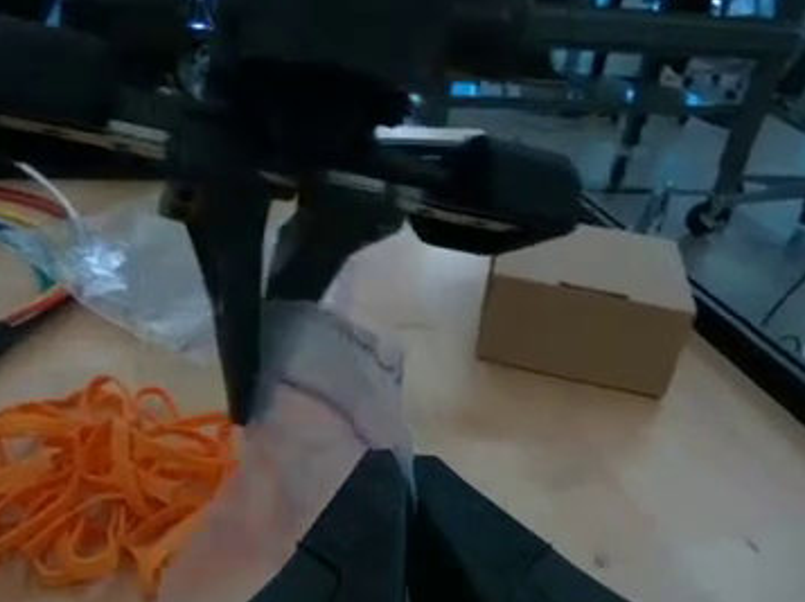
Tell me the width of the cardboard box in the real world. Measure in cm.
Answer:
10.3 centimeters.
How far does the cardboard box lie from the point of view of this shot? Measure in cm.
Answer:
37.4 centimeters.
